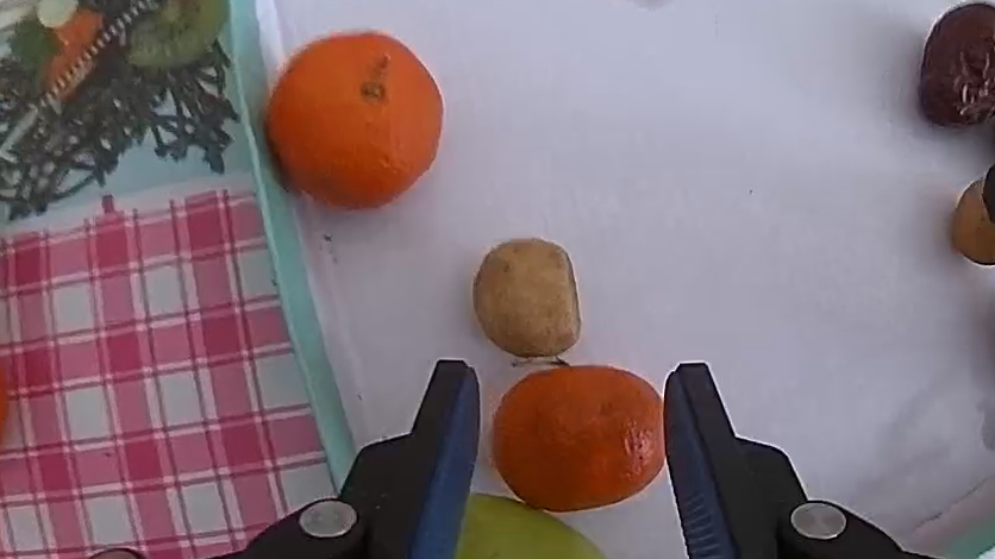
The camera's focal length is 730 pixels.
Input: Which way should someone move the shallow teal-rimmed tray seen at (789, 17) so it appears centred left-to-right in the photo, with the camera unchanged?
Output: left
Input: hey, in this photo is the small orange mandarin on the left or right side of the larger orange seen at (354, 119)?
Output: right
Input: Where the shallow teal-rimmed tray seen at (789, 17) is the reference, is the small tan round fruit seen at (529, 296) right or left of it in the photo?
Output: left
Input: Which way, closer to the camera or farther from it, must the larger orange seen at (354, 119) be carried to arrive at the shallow teal-rimmed tray seen at (789, 17)?
Output: farther
